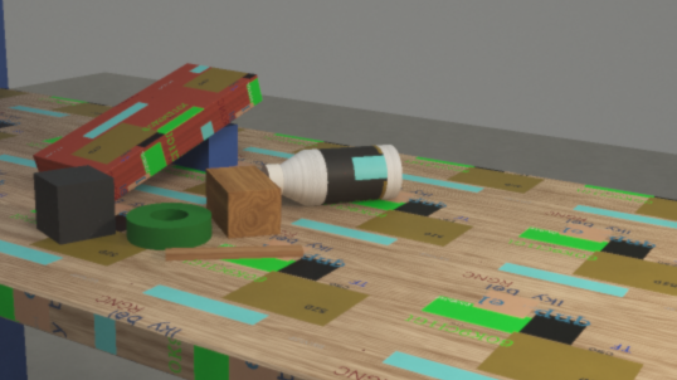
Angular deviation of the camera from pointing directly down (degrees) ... 74
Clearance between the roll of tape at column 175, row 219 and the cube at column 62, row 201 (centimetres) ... 1.0
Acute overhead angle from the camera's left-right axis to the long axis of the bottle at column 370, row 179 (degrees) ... 22
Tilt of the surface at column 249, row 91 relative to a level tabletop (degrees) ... 90
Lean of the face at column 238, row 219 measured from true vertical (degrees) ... 0
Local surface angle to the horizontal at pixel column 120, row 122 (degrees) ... 18
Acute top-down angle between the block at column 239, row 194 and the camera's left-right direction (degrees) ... 69
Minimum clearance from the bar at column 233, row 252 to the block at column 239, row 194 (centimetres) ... 3.4
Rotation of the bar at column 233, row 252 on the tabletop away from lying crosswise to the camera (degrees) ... 10
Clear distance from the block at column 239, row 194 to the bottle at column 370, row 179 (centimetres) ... 0.8
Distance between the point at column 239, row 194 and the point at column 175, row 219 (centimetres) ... 6.5
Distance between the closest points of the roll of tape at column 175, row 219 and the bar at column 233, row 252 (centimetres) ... 1.0
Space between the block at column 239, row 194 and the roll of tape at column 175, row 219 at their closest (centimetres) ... 1.0
